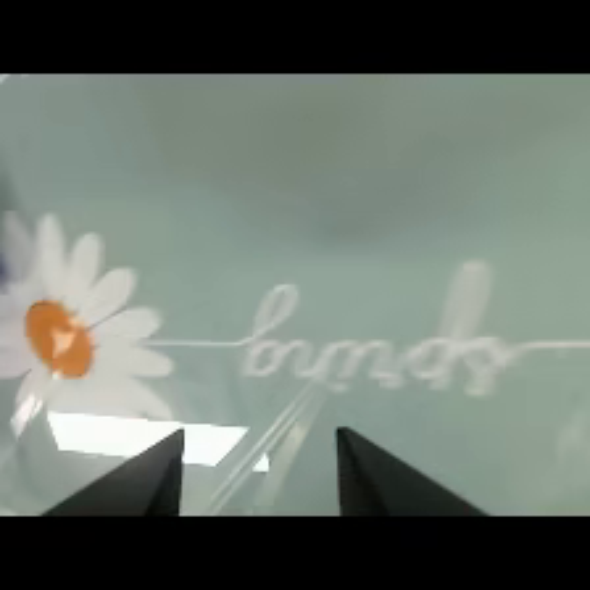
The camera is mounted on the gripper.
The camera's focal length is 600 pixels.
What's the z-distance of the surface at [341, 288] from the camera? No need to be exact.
9 in

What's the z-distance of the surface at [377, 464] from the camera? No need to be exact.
6 in

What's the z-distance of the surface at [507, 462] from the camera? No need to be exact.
9 in

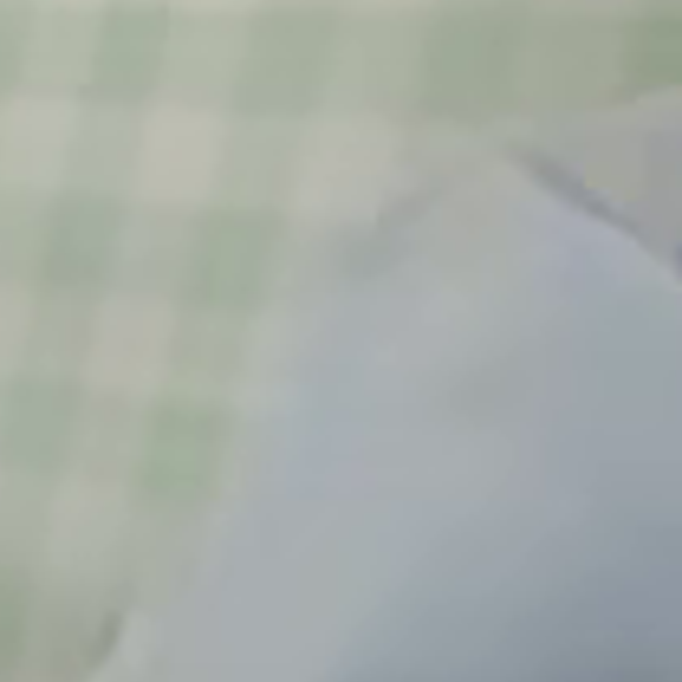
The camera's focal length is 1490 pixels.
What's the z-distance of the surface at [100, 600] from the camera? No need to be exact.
24 in

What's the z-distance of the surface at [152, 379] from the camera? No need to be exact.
24 in

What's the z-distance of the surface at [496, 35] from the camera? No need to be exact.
22 in

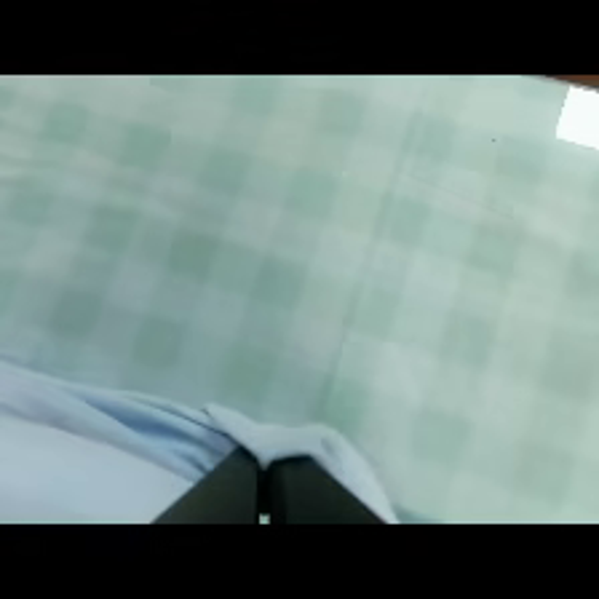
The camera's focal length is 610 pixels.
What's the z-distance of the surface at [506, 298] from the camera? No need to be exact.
20 in

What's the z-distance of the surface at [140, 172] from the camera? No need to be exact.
22 in

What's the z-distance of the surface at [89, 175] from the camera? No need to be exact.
22 in

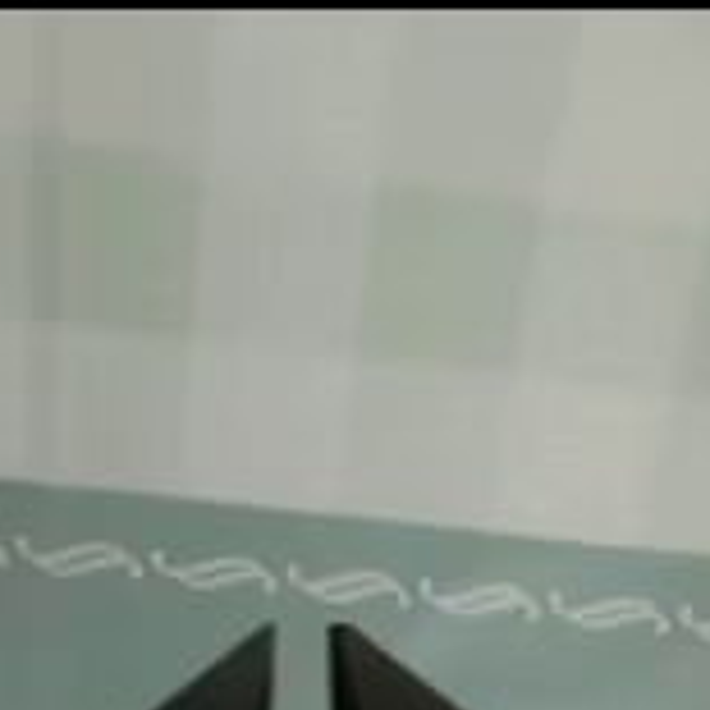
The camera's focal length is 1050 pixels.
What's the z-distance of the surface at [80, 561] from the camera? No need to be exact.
11 in

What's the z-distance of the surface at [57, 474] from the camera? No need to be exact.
11 in

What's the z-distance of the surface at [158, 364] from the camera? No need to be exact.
11 in

